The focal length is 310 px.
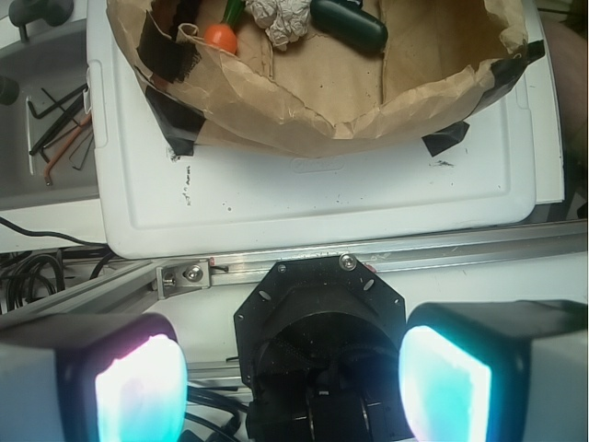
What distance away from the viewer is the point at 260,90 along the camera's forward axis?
0.487 feet

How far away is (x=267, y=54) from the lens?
27.2 cm

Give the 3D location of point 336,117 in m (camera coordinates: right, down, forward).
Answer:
(0.052, -0.099, 0.277)

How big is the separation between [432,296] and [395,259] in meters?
0.052

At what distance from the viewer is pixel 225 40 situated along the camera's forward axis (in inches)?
10.06

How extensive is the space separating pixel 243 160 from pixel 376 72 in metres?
0.147

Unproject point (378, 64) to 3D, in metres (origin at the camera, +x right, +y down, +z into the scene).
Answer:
(0.090, -0.146, 0.270)

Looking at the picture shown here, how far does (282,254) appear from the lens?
29.3 centimetres

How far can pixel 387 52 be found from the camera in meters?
0.262

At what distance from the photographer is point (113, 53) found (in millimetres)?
297

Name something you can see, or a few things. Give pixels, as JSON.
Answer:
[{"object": "aluminium rail", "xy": [368, 258]}]

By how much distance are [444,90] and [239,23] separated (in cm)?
21.1

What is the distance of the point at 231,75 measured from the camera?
0.496ft

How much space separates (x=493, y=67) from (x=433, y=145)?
0.432 feet

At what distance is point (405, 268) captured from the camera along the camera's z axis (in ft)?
0.930
